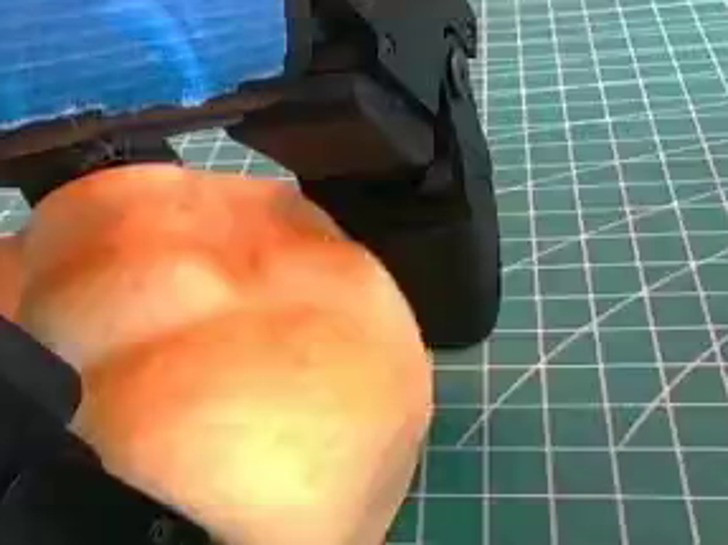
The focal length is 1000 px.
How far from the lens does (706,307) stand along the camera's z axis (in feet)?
0.587

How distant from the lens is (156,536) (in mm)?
93

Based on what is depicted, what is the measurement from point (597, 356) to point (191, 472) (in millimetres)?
87

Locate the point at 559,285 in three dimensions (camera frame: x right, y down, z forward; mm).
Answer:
(36, 2, 188)

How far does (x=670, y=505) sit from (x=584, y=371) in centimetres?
3.0

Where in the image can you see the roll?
(221, 366)

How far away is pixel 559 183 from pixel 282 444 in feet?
0.399

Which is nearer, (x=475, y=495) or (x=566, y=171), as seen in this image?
(x=475, y=495)

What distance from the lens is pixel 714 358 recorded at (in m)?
0.168

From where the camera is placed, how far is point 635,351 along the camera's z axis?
0.563 ft

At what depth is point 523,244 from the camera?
0.655 ft

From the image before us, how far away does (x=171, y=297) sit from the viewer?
116 millimetres

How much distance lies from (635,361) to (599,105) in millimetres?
93

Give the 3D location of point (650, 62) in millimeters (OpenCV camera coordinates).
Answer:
(72, -54, 259)

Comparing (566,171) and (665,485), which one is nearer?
(665,485)

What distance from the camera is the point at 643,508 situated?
14.5 centimetres

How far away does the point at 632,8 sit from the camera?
0.288m
